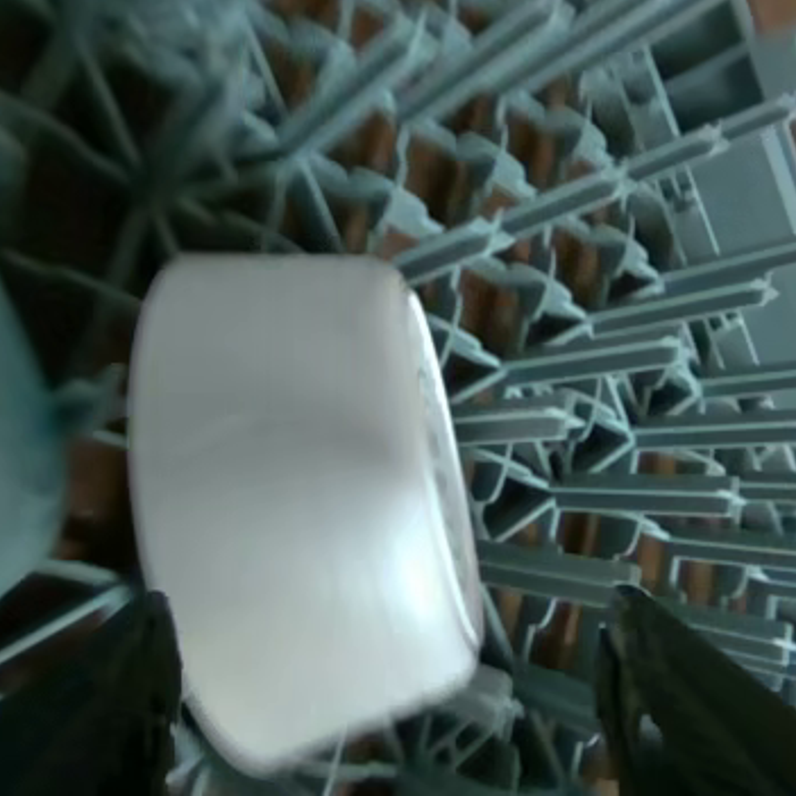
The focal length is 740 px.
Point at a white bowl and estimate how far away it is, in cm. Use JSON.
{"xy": [305, 502], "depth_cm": 12.9}
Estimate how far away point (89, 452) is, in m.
0.216
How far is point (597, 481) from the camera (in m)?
0.288
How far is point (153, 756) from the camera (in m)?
0.085
